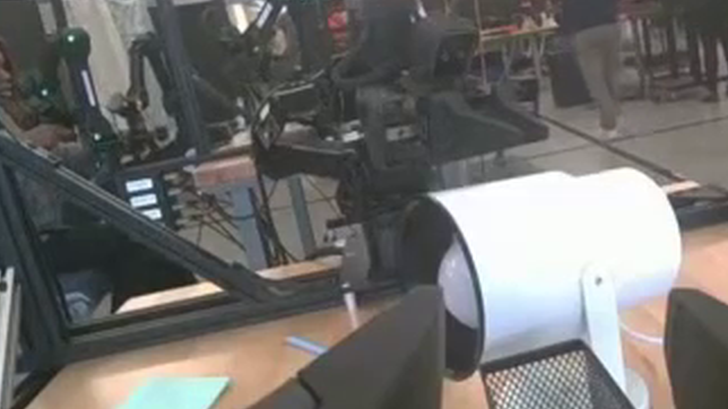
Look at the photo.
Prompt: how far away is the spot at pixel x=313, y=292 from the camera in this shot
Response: around 77.6 centimetres

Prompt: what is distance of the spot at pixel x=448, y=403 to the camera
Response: around 52.3 centimetres

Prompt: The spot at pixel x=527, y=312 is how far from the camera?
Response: around 39.2 centimetres

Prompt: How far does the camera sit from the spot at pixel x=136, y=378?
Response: around 71.8 centimetres

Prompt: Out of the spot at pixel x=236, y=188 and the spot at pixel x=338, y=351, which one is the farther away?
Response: the spot at pixel x=236, y=188

